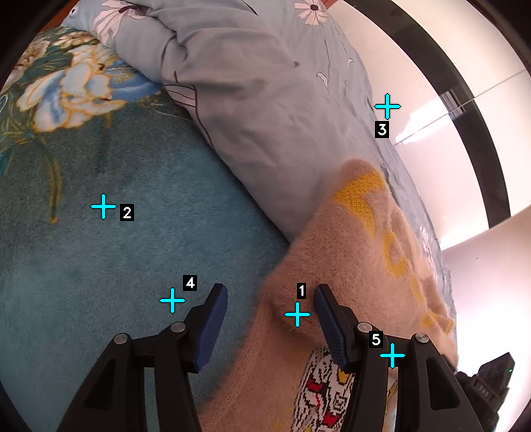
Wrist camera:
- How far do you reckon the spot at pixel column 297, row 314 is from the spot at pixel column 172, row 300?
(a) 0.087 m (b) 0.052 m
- (a) 0.087 m
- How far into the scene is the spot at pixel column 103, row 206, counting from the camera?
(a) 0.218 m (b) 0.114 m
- (b) 0.114 m
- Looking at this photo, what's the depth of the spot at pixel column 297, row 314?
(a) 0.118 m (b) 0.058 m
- (a) 0.118 m
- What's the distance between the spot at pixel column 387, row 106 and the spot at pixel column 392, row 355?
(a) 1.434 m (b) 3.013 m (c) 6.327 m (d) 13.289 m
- (a) 1.434 m
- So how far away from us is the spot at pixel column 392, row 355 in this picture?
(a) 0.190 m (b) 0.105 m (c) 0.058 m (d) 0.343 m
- (c) 0.058 m
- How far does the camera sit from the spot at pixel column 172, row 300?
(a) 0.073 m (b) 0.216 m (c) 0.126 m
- (c) 0.126 m
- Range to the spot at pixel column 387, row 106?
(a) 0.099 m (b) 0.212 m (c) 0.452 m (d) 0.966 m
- (d) 0.966 m
